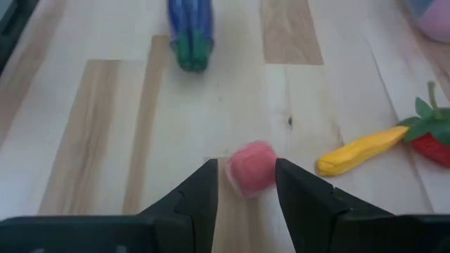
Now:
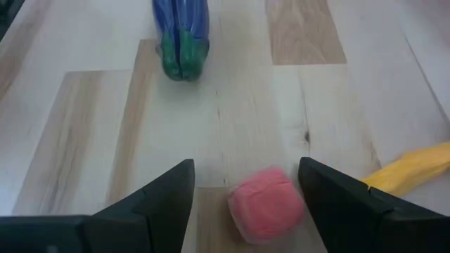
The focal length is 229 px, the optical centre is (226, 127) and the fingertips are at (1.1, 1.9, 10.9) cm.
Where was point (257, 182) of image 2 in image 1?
[250, 150]
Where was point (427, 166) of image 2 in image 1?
[377, 144]
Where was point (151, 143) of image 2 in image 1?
[165, 123]
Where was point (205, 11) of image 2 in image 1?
[212, 15]
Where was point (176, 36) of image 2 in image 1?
[189, 36]
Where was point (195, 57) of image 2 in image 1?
[204, 53]
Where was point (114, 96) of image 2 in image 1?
[132, 82]
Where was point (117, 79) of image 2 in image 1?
[134, 68]
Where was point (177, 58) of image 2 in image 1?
[190, 54]
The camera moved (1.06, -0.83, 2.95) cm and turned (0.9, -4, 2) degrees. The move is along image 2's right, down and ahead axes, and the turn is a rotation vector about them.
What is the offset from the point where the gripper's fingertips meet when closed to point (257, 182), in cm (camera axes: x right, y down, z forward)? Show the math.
Same point in image 1: (250, 150)
Lens distortion: small
With the camera's turn undone = (250, 150) rotated by (-0.9, 4, -2) degrees = (267, 153)
Disparity in y = 153 − 182 = -29 px
Pixels from centre = 153 − 127 = 26 px
Depth = (focal length × move down − pixels from centre × move ahead) ÷ disparity = (229 × (-0.83) − 26 × 2.95) ÷ (-29) = (-190.07 − 76.7) ÷ (-29) = -266.77 ÷ (-29) = 9.2 cm
Right of the camera = (x − centre x) × depth ÷ focal length = (257 − 226) × 9.2 ÷ 229 = 1.2 cm
Down from the camera = (y − centre y) × depth ÷ focal length = (182 − 127) × 9.2 ÷ 229 = 2.2 cm
From the fingertips = (right, down, depth) − fingertips = (1.2, 2.2, 9.2) − (1.1, 1.9, 10.9) = (0.1, 0.3, -1.7) cm
Is that point where the fingertips would close? yes
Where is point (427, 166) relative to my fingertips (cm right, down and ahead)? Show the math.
Same point in image 1: (377, 144)
Lens distortion: small
With the camera's turn undone = (377, 144) rotated by (-0.9, 4, -2) degrees = (402, 143)
Disparity in x = 402 − 427 = -25 px
Pixels from centre = 402 − 226 = 176 px
Depth = (focal length × move right − pixels from centre × move ahead) ÷ disparity = (229 × 1.06 − 176 × 2.95) ÷ (-25) = (242.74 − 519.2) ÷ (-25) = -276.46 ÷ (-25) = 11.1 cm
Right of the camera = (x − centre x) × depth ÷ focal length = (427 − 226) × 11.1 ÷ 229 = 9.7 cm
Down from the camera = (y − centre y) × depth ÷ focal length = (166 − 127) × 11.1 ÷ 229 = 1.9 cm
From the fingertips = (right, down, depth) − fingertips = (9.7, 1.9, 11.1) − (1.1, 1.9, 10.9) = (8.6, 0.0, 0.2) cm
Is that point where the fingertips would close? no
